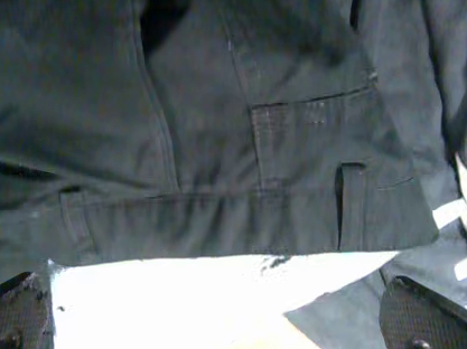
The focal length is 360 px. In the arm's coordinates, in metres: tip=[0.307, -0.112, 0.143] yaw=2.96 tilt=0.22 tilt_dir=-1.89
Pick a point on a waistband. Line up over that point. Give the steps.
Waistband: at (227, 201)
Going straight down, the gripper lands at: (206, 169)
Offset right in the image ~ 0.014 m
Offset up in the image ~ -0.020 m
Image right, in the arm's axes = (cos(yaw), sin(yaw)) = (cos(2.96), sin(2.96)) = (-0.984, 0.181)
Image up, in the arm's axes = (-sin(yaw), cos(yaw)) = (-0.181, -0.984)
Move = offset right * image right + offset up * image up = 0.014 * (-0.984, 0.181) + (-0.020) * (-0.181, -0.984) = (-0.010, 0.022) m
Goal = tip + move = (0.307, -0.112) + (-0.010, 0.022) = (0.297, -0.090) m
Distance to move = sqrt((-0.010)**2 + 0.022**2) = 0.024 m
Lined up to begin with (within 0.02 m)? 0.024 >= 0.02, so no
